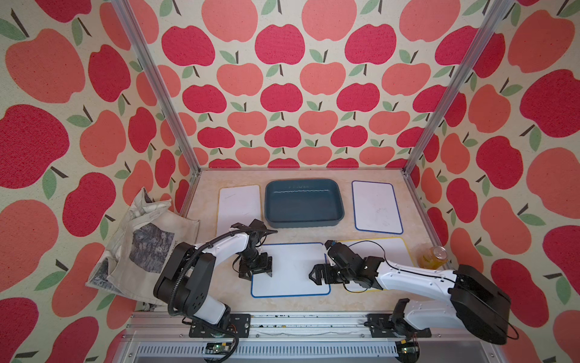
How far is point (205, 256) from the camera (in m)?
0.47
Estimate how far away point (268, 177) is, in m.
1.20
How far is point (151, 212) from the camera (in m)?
0.78
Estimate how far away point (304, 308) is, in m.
0.79
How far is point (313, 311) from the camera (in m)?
0.79
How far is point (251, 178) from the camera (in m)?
1.20
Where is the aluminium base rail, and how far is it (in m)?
(140, 341), 0.729 m
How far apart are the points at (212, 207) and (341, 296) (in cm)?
69.0
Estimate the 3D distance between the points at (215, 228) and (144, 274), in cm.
30.4
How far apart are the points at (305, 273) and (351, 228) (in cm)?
29.7
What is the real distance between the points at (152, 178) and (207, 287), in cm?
62.5
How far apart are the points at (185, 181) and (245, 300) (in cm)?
71.3
